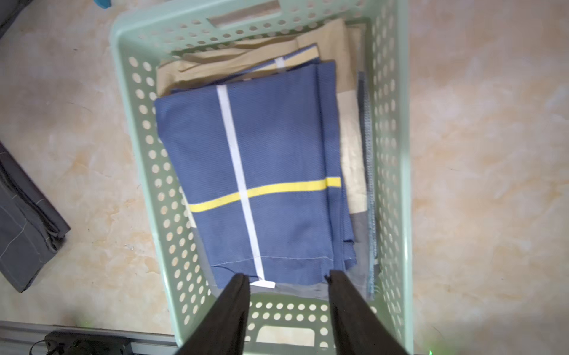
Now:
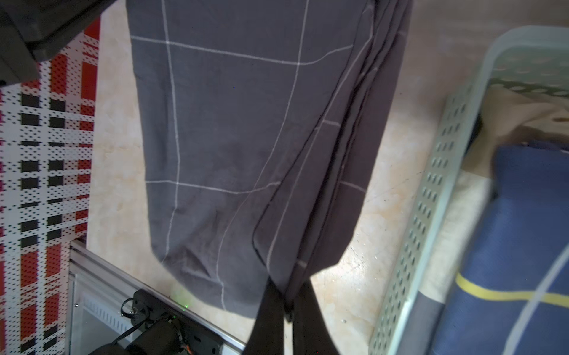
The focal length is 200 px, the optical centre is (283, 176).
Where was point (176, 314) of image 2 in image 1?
[85, 337]
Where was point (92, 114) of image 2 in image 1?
out of view
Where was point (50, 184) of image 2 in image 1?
out of view
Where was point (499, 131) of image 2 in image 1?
[158, 94]
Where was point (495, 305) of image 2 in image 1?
[215, 214]
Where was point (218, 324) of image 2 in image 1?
[120, 327]
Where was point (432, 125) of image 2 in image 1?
hidden
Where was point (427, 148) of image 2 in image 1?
hidden
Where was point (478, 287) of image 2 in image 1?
[194, 207]
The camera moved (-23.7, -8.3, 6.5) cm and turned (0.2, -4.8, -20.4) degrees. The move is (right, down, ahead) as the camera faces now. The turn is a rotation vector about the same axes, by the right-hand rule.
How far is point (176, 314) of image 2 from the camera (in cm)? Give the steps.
Match in image 1: (85, 337)
Lens distortion: small, but non-square pixels can throw off triangulation
Depth ≈ 35.0 cm
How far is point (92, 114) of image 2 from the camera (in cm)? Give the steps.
Match in image 1: out of view, so can't triangulate
Depth ≈ 42.1 cm
